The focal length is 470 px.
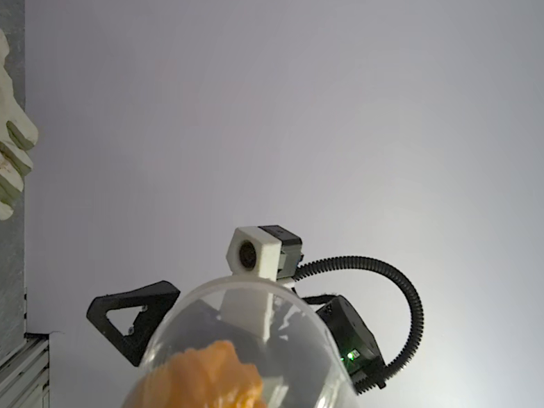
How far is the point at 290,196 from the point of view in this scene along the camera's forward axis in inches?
30.31

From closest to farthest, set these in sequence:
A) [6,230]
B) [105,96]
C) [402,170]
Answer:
[6,230] → [105,96] → [402,170]

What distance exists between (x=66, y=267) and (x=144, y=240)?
5.42 inches

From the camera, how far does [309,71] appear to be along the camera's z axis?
0.761m

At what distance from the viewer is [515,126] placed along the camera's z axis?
80.4 cm

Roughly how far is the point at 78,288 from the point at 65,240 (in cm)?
7.8

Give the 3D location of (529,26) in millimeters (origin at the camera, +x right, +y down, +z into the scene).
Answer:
(391, -253, 793)

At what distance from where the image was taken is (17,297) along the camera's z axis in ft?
2.042

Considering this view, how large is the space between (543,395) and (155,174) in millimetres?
758

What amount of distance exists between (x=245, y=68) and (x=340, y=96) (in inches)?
6.10

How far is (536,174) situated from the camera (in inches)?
32.02

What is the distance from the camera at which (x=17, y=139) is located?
23.25 inches

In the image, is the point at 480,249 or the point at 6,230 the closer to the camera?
the point at 6,230

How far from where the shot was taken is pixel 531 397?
33.14 inches

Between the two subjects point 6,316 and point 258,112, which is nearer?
point 6,316

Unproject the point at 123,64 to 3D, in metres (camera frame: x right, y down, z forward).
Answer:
(-0.233, -0.199, 0.725)

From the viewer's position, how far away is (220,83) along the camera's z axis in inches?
29.36

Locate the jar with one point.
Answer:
(248, 356)
